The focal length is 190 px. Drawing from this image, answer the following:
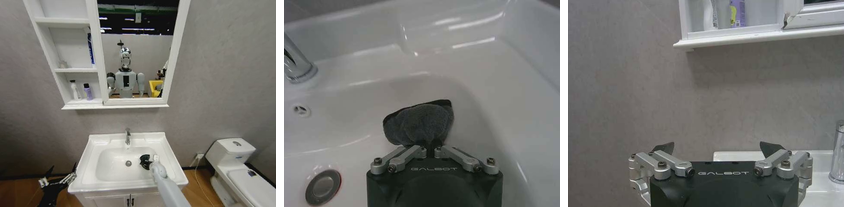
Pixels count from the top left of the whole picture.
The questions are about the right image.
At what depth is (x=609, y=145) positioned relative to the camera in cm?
71.1

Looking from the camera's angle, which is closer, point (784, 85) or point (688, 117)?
point (784, 85)

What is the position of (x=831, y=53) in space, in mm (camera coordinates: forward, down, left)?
(553, -152, -382)

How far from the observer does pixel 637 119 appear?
0.673 meters

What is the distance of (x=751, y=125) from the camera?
0.620m

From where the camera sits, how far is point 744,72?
0.590 meters

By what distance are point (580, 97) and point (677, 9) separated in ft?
1.576

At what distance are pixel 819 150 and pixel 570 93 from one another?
907 millimetres

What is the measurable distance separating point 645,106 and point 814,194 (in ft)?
1.942

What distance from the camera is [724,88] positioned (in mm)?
608

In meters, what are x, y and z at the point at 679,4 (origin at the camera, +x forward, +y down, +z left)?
(0.500, -0.271, 0.071)

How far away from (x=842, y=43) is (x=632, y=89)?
2.264 ft

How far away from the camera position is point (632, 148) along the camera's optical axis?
701mm

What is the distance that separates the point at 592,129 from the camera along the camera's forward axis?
0.708 meters

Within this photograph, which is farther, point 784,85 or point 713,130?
point 713,130

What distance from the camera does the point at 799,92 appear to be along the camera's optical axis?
22.98 inches

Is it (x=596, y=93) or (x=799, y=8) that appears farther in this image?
(x=596, y=93)
